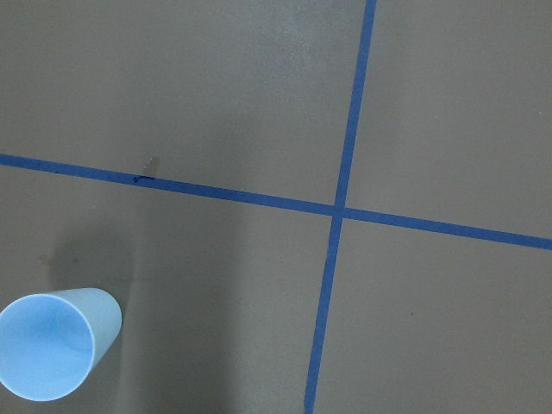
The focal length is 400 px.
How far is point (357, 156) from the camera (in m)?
0.378
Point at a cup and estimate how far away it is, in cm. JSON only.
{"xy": [56, 334], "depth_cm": 35.2}
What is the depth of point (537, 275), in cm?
37.9
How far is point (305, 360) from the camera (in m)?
0.372
